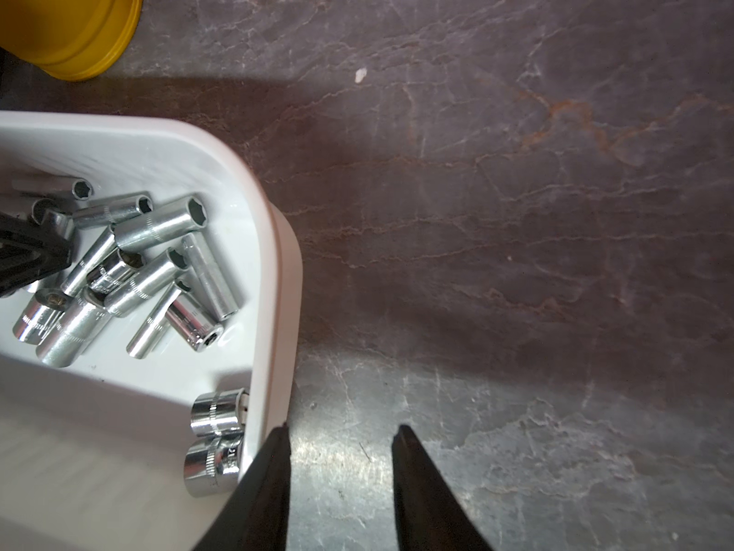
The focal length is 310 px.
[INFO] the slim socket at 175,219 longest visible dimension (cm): 5.1
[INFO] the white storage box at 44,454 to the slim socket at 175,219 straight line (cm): 14.1
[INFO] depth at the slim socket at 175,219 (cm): 16.5
